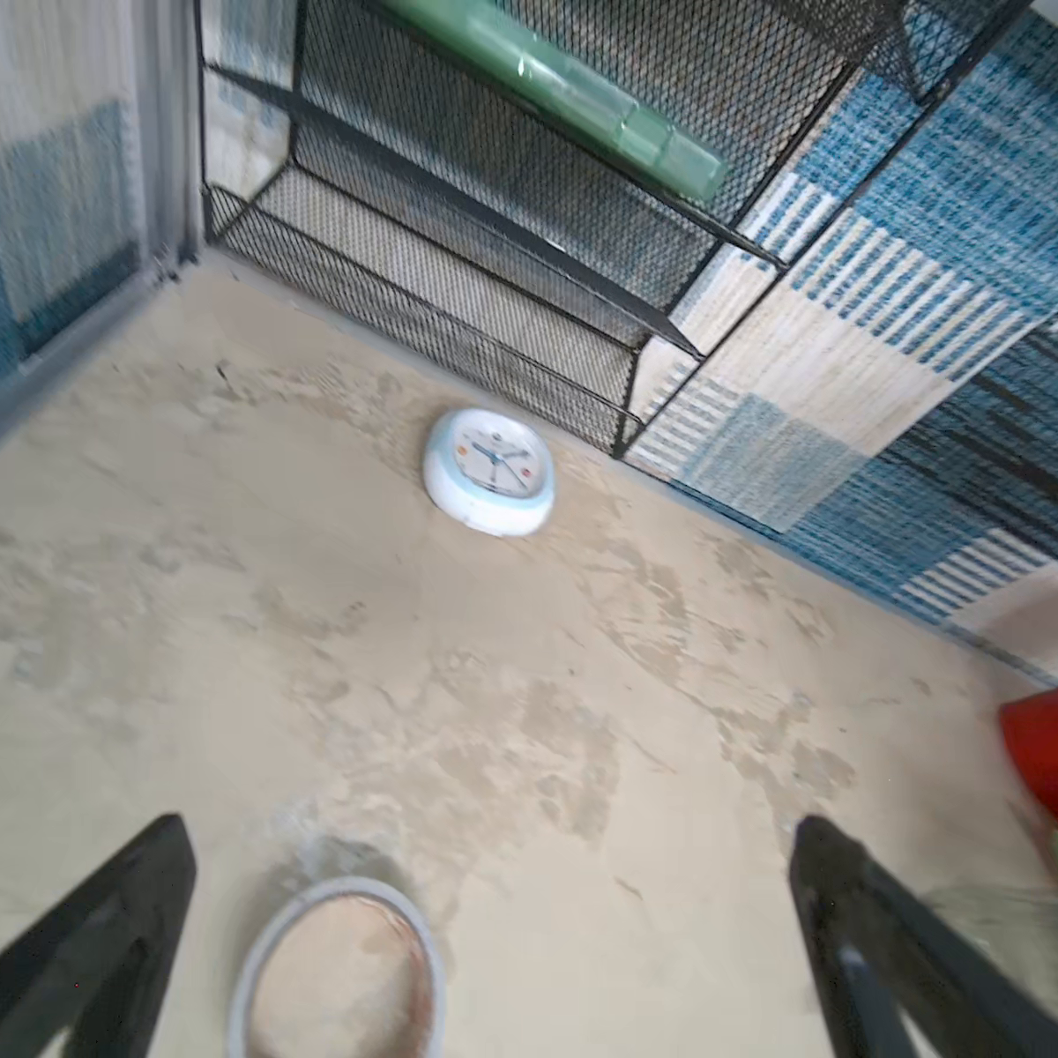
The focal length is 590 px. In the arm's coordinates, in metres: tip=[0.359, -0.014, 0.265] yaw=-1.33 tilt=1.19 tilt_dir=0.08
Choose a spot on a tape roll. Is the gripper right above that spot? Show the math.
Tape roll: pixel (335, 972)
Spot straight below the gripper: (305, 966)
Gap right in the image ≈ 0.014 m
Gap up in the image ≈ -0.001 m
Image right, in the arm's axes = (cos(yaw), sin(yaw)) = (cos(-1.33), sin(-1.33)) = (0.238, -0.971)
Image up, in the arm's axes = (-sin(yaw), cos(yaw)) = (0.971, 0.238)
Move = gap right × image right + gap up × image up = 0.014 × (0.238, -0.971) + (-0.001) × (0.971, 0.238) = (0.002, -0.014) m
New position = tip + move = (0.359, -0.014) + (0.002, -0.014) = (0.361, -0.028) m
Distance to move = √(0.002² + (-0.014)²) = 0.014 m
Lined up (within 0.02 m)? 0.014 < 0.02, so yes
